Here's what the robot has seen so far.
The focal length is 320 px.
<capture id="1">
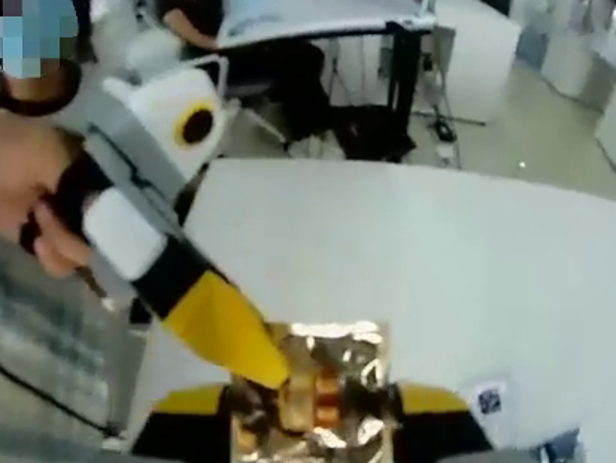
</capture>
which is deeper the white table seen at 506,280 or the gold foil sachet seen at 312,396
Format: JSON {"value": "white table"}
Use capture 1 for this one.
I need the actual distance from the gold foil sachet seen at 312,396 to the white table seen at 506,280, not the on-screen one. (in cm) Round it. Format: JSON {"value_cm": 29}
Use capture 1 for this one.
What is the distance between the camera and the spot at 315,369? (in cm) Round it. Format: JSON {"value_cm": 11}
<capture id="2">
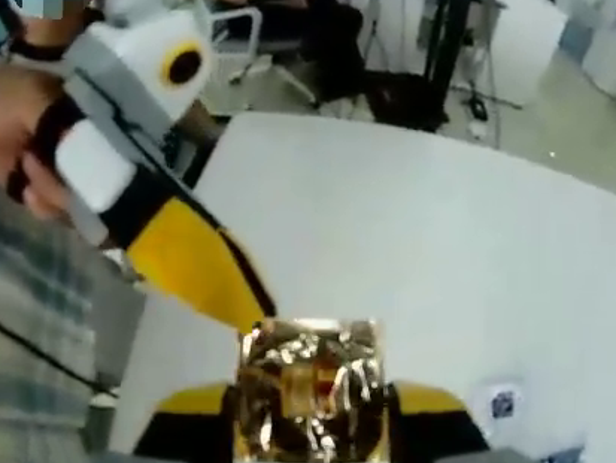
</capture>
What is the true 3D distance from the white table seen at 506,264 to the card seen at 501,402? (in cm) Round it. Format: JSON {"value_cm": 13}
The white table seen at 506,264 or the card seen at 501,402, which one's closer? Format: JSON {"value": "card"}
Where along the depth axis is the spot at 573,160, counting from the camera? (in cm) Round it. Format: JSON {"value_cm": 134}
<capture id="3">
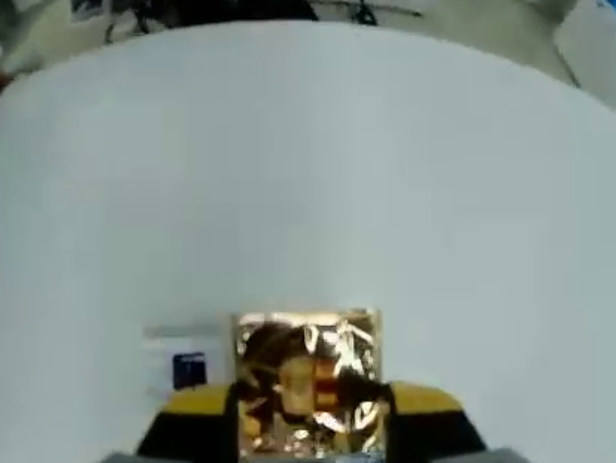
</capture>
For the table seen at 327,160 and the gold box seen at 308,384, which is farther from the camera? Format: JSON {"value": "table"}
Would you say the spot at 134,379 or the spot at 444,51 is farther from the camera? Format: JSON {"value": "spot at 444,51"}
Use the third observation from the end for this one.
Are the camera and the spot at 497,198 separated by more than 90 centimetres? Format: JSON {"value": false}
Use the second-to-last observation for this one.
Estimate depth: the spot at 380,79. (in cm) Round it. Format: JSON {"value_cm": 150}
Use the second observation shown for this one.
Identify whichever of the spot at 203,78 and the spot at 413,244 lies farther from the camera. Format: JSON {"value": "spot at 413,244"}
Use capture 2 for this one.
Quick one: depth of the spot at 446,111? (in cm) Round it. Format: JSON {"value_cm": 150}
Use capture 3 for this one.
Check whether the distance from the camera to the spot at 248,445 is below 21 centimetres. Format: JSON {"value": true}
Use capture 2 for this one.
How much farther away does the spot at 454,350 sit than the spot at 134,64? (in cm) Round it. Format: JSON {"value_cm": 11}
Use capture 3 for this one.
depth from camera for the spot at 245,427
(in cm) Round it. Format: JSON {"value_cm": 10}
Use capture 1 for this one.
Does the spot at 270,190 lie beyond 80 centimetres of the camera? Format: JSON {"value": false}
